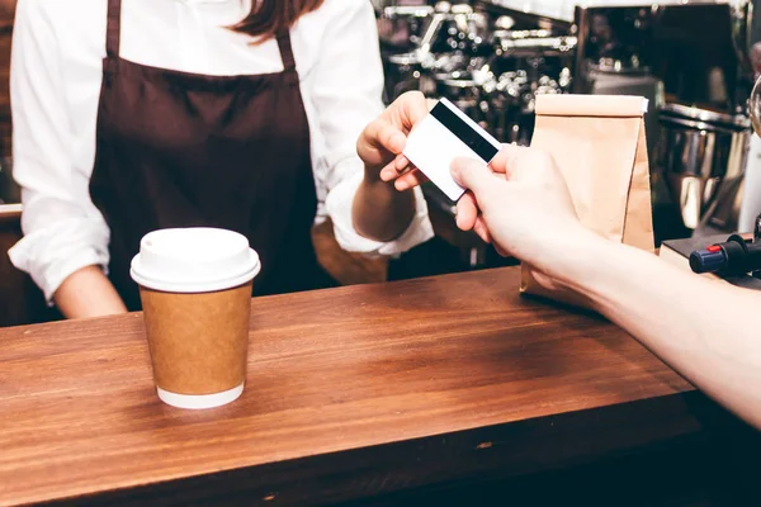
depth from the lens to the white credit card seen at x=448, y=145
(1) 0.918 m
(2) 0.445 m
1
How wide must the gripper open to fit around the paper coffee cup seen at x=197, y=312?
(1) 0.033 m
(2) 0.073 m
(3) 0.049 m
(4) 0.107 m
2
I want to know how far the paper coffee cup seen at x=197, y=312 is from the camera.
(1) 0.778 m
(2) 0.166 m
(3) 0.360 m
1
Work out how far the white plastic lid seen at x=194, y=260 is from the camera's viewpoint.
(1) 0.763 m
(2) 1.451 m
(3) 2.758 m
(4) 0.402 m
1
